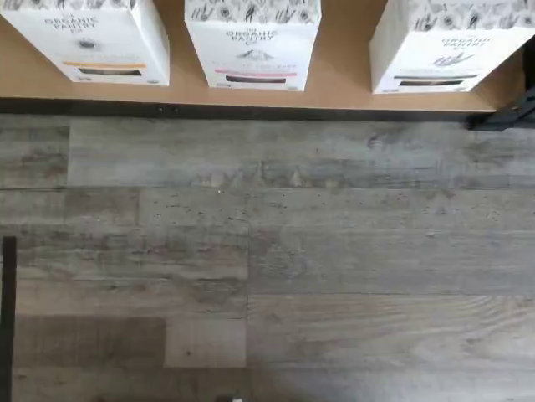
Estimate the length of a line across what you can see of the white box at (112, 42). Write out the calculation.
Actual span ≈ 15.3 cm
Edges: (30, 42), (168, 42)
Apparent span = 168 - 30 = 138 px
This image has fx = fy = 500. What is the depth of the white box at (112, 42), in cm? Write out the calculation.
Distance = focal length * actual span / apparent span = 500 * 15.3 / 138 = 55.4 cm
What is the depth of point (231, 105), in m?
0.645
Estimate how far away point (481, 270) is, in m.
0.682
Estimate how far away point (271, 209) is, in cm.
68.9
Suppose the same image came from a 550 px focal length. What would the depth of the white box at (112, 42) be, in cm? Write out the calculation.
Distance = focal length * actual span / apparent span = 550 * 15.3 / 138 = 61.0 cm
